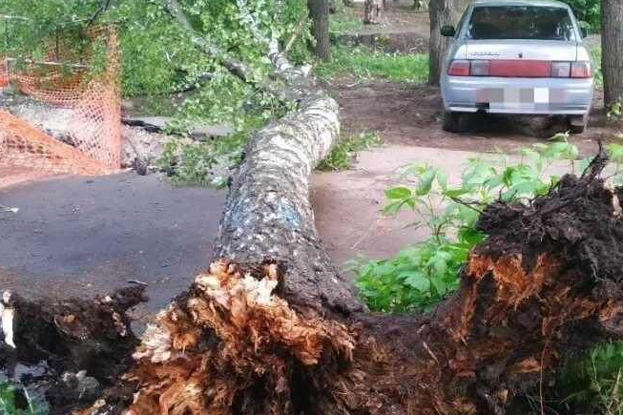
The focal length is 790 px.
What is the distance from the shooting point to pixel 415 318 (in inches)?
107

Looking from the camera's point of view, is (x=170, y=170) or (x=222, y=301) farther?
(x=170, y=170)

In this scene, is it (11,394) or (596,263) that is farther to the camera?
(11,394)

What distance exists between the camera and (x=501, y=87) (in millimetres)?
9885

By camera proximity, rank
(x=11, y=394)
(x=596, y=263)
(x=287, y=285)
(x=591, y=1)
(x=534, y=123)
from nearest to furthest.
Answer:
(x=596, y=263)
(x=287, y=285)
(x=11, y=394)
(x=534, y=123)
(x=591, y=1)

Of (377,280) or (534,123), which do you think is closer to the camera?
(377,280)

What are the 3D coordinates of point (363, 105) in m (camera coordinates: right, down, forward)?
(0.83, -1.63, 12.70)

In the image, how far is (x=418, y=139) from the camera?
403 inches

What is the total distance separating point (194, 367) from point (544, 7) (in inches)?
389

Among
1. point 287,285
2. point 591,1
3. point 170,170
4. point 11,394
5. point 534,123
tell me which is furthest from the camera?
point 591,1

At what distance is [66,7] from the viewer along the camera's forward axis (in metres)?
10.5

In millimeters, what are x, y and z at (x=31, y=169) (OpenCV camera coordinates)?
(-2915, -396, 8591)

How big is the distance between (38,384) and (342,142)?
194 inches

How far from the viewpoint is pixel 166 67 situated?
9.54m

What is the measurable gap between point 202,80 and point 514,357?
698 centimetres

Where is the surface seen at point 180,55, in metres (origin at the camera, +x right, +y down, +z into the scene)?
(-1.31, -1.53, 8.19)

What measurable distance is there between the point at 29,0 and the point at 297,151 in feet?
22.2

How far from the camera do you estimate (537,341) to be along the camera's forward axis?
245 cm

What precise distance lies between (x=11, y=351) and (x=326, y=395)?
47.4 inches

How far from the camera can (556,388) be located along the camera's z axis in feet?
8.95

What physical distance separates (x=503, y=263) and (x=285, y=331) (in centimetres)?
72

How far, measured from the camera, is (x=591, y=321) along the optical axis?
7.63ft

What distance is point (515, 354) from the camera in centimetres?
252
